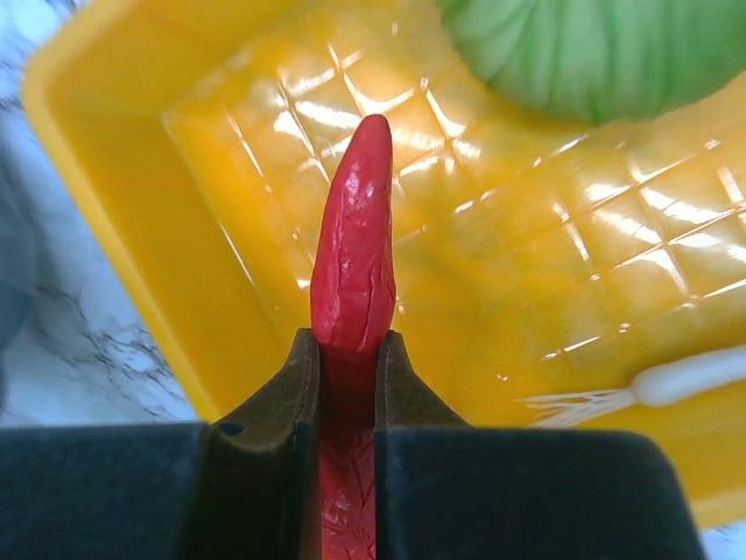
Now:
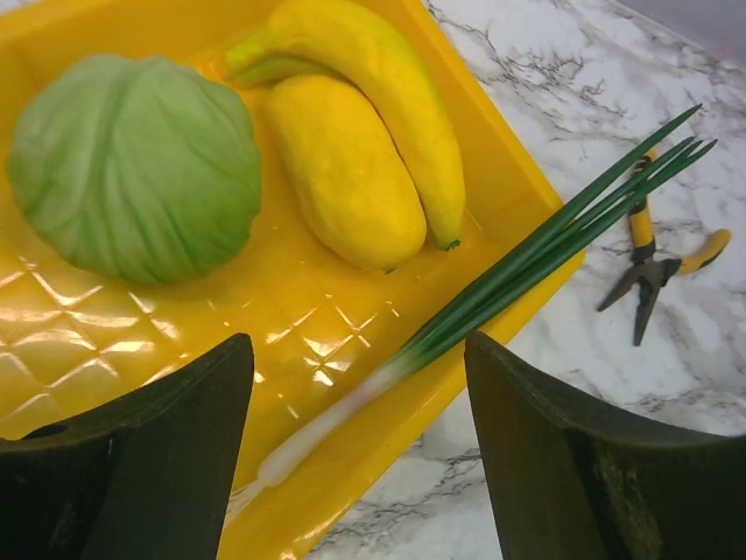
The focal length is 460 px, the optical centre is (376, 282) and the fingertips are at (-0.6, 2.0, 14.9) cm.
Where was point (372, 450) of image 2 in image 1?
out of view
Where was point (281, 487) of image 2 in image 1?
[664, 410]
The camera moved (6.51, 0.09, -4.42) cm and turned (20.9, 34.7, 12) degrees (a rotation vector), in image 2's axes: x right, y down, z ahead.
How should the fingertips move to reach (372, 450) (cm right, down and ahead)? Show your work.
In image 1: out of view, so can't triangulate
Estimated depth ≈ 20.3 cm
Right of the camera = (x − centre x) × depth / focal length = (372 − 376) × 20.3 / 460 = -0.2 cm
Down from the camera = (y − centre y) × depth / focal length = (450 − 282) × 20.3 / 460 = 7.4 cm
From the fingertips = (right, down, depth) − fingertips = (-0.2, 7.4, 20.3) − (-0.6, 2.0, 14.9) = (0.4, 5.4, 5.4) cm
Is that point where the fingertips would close? no
